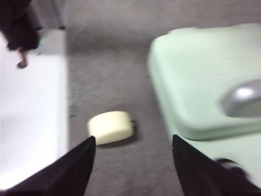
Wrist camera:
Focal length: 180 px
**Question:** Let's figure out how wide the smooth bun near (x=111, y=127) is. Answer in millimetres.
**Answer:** 46 millimetres

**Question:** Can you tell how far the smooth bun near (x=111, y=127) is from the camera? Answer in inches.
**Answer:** 9.9 inches

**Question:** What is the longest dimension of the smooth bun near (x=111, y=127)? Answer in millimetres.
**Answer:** 76 millimetres

